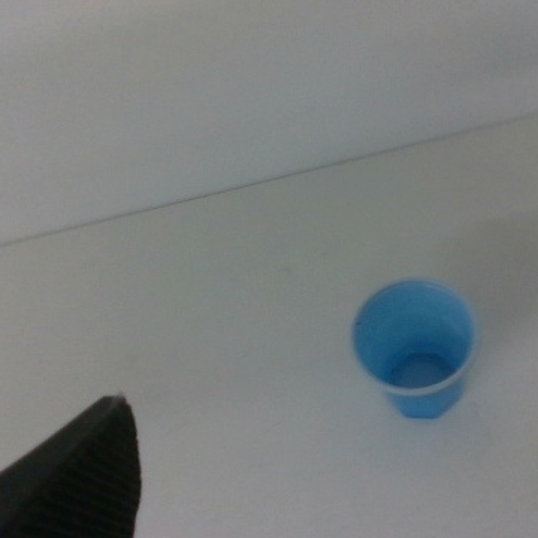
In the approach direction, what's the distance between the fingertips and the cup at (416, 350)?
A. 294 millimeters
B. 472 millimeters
A
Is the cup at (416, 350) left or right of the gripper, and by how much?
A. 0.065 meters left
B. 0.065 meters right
B
